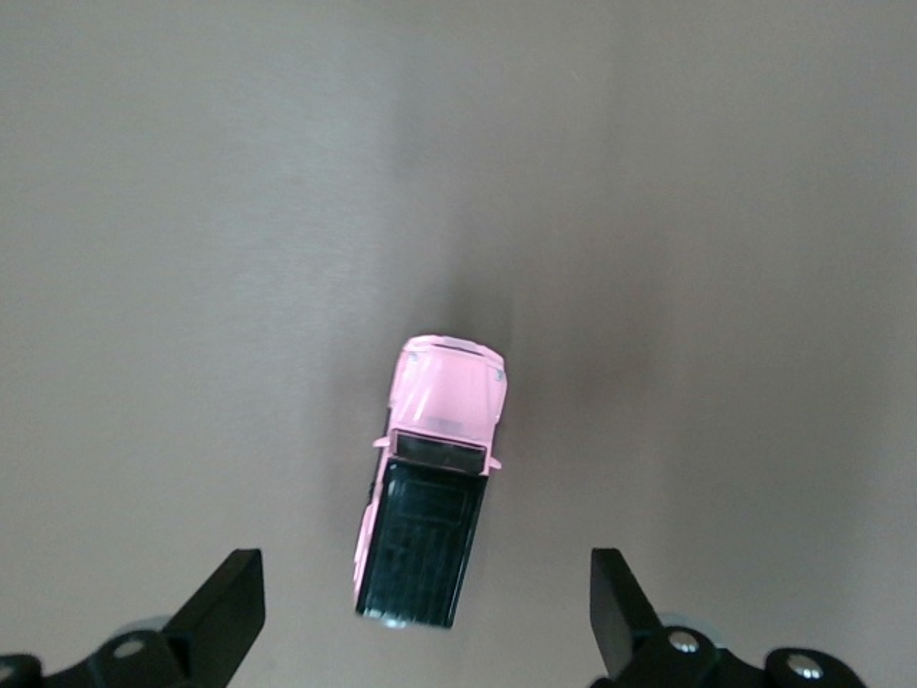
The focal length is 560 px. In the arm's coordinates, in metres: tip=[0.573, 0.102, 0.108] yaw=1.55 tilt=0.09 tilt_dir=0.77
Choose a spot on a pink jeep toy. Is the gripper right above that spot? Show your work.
Pink jeep toy: at (437, 462)
Where the gripper would land: (427, 482)
Gap right in the image ≈ 0.005 m
Gap up in the image ≈ 0.008 m
Image right, in the arm's axes = (cos(yaw), sin(yaw)) = (cos(1.55), sin(1.55)) = (0.021, 1.000)
Image up, in the arm's axes = (-sin(yaw), cos(yaw)) = (-1.000, 0.021)
Move = gap right · image right + gap up · image up = 0.005 · (0.021, 1.000) + 0.008 · (-1.000, 0.021) = (-0.008, 0.005) m
Goal = tip + move = (0.573, 0.102) + (-0.008, 0.005) = (0.565, 0.107) m
Length of the move = √((-0.008)² + 0.005²) = 0.009 m
Lined up (within 0.02 m)? 0.009 < 0.02, so yes
